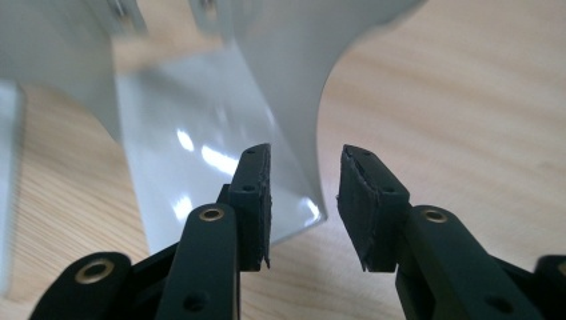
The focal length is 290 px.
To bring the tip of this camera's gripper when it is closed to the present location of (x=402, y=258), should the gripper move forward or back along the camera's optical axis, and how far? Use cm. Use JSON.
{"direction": "back", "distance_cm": 3.8}

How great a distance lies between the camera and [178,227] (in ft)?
0.47

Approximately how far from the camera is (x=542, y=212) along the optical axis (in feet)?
0.49

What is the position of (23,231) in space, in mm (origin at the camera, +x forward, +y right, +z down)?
(142, -128, 35)

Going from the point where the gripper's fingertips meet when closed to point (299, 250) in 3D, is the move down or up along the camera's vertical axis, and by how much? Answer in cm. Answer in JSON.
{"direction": "down", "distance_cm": 3.5}

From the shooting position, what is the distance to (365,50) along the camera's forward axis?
20.0 centimetres

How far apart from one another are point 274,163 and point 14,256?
133 millimetres

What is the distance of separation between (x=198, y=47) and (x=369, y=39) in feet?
0.39

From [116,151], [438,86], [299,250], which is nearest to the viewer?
[299,250]

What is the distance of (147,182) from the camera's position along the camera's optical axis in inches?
6.02

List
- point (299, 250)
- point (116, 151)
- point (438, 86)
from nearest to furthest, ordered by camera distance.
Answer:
point (299, 250), point (116, 151), point (438, 86)

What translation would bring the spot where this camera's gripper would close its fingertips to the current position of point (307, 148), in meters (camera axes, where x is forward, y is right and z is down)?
(0.053, 0.006, -0.015)

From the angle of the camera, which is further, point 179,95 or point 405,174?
point 179,95

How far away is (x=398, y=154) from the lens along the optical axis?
0.538 ft

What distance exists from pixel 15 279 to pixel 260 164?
0.441ft

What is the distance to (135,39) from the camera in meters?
0.20

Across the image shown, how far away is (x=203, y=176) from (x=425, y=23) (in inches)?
7.59

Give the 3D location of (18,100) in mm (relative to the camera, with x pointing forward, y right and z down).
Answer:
(178, -163, -37)

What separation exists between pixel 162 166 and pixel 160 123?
0.03 m

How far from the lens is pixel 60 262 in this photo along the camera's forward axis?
0.14m

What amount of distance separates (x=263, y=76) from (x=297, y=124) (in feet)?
0.12

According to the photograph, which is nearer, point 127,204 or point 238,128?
point 127,204

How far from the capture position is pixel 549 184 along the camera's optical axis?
157mm

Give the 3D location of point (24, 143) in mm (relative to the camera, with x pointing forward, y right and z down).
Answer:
(164, -147, -10)

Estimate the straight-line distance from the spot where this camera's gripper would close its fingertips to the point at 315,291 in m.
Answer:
0.06

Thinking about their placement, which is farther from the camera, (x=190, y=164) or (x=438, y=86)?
(x=438, y=86)

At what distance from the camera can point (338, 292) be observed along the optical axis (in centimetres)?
13.2
